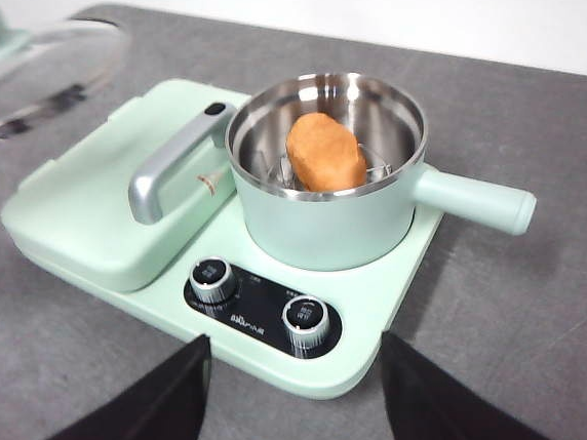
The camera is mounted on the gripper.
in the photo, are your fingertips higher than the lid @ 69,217 no
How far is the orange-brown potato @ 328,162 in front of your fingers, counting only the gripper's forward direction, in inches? 9.5 in
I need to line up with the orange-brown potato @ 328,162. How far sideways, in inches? right: 1.1 in
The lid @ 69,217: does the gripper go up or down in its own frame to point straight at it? down
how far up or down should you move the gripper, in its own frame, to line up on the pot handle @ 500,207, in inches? down: 1.0 in
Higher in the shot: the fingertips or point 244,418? the fingertips
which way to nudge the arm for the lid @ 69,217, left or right left
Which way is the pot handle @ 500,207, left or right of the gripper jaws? right
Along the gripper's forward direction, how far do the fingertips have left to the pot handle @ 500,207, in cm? 20.3 cm
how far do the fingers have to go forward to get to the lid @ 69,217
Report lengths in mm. 273 mm
